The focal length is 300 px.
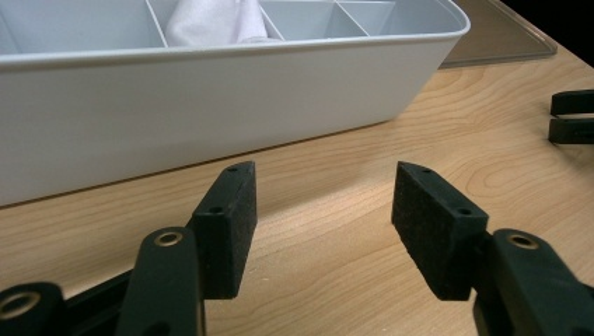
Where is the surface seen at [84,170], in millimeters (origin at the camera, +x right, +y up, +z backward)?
(-95, 0, -133)

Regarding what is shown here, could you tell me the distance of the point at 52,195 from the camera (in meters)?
0.138

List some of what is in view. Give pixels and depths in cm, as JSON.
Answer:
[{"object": "tray wall", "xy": [210, 111], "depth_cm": 13.6}, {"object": "cloth", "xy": [213, 21], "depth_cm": 15.7}]

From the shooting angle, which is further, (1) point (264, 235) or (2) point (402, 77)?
(2) point (402, 77)

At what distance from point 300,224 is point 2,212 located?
0.138 m

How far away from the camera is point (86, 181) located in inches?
5.48

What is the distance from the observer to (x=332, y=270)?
0.517ft

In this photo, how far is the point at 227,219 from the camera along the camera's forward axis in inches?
2.74

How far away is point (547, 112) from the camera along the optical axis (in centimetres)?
31.9

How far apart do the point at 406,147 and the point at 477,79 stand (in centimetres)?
16.5

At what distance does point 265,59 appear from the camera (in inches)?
4.88

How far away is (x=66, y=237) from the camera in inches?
5.30

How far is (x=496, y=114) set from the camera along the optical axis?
11.44 inches

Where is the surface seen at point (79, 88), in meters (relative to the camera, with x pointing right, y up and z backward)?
(-0.073, 0.027, -0.100)

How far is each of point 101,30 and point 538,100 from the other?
1.337 ft

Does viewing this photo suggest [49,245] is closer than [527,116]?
Yes

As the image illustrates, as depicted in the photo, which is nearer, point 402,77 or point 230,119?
point 230,119

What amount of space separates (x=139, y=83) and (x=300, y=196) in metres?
0.103
